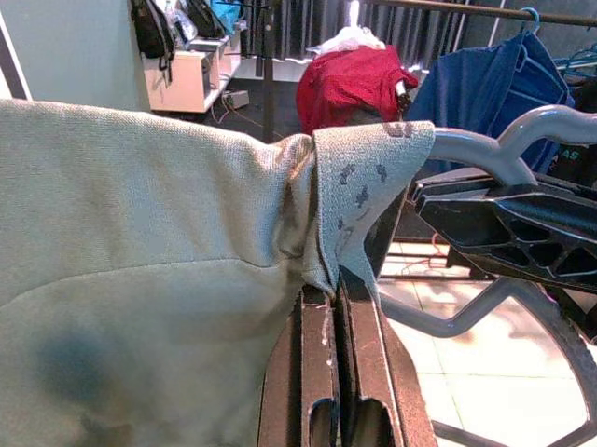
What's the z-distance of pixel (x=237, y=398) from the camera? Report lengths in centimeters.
About 11.5 cm.

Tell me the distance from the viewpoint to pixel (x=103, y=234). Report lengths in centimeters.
About 10.3 cm.

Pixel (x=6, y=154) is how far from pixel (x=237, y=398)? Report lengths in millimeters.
About 93 mm.

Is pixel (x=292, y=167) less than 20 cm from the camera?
Yes.

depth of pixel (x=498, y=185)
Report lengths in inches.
About 4.4 in.

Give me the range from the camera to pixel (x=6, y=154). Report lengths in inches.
About 3.8 in.

